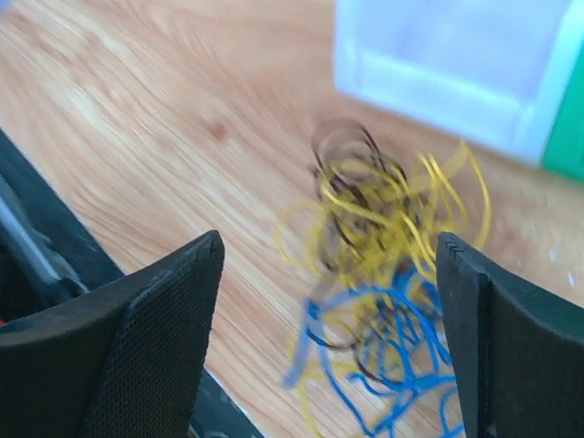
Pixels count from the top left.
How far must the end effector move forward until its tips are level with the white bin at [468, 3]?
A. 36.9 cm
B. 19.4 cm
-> B
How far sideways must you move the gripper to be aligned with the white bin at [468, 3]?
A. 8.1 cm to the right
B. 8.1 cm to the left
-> A
